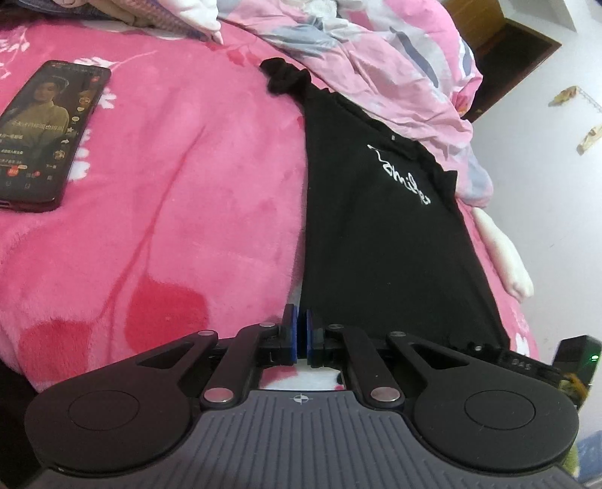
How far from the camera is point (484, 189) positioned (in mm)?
845

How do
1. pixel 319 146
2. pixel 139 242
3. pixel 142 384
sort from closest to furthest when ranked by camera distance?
pixel 142 384 → pixel 139 242 → pixel 319 146

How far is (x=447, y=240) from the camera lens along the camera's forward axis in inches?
17.61

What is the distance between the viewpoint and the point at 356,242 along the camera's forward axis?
10.36 inches

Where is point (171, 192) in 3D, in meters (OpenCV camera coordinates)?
(-0.085, -0.036, 0.167)

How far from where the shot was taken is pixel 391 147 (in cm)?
54.3

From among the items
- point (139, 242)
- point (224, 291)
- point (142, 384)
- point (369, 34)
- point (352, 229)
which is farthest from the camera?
point (369, 34)

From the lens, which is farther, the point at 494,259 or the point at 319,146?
the point at 494,259

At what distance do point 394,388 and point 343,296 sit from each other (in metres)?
0.143

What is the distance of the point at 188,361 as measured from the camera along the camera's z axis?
75 millimetres

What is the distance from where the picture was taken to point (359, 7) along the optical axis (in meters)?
0.609

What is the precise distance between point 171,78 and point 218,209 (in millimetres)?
175

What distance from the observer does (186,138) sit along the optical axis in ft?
0.655

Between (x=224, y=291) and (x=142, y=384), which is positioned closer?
(x=142, y=384)

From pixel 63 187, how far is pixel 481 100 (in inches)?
104.90

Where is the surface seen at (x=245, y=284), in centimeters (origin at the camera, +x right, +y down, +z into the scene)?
(-3.5, 2.3, 17.1)

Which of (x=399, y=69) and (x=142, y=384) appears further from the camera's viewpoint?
(x=399, y=69)

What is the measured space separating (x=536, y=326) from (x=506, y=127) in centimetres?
144.7

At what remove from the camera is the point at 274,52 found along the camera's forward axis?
19.43 inches

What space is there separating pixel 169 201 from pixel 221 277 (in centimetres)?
5.9

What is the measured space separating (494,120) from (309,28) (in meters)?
1.947

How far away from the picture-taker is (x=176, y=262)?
14.9cm

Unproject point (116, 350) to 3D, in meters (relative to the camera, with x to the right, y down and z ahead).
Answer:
(-0.090, 0.050, 0.110)
